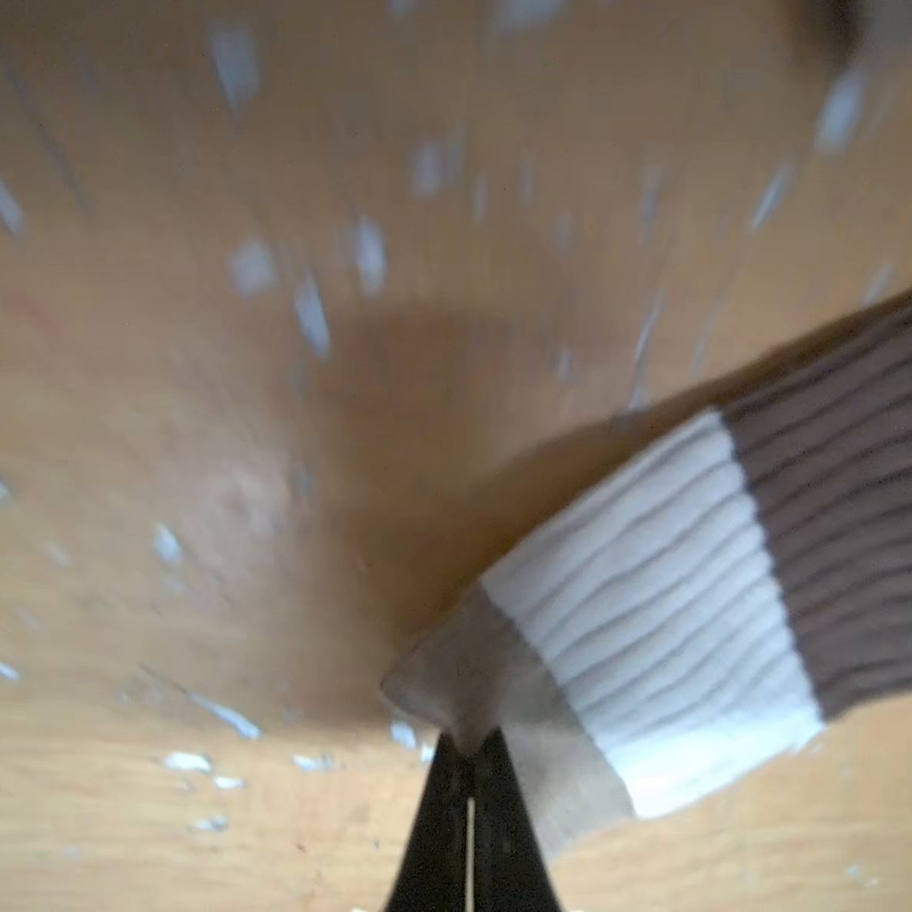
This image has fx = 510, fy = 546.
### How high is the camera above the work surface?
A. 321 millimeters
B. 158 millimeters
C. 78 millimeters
C.

